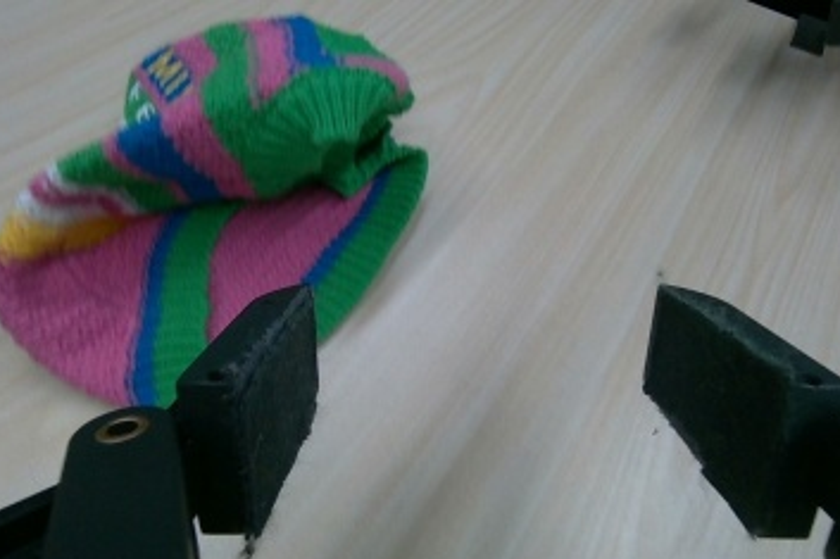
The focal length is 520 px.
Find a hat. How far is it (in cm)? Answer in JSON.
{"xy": [208, 203], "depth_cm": 20.8}
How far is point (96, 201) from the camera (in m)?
0.186
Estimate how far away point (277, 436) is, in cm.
7.9
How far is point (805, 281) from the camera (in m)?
0.230
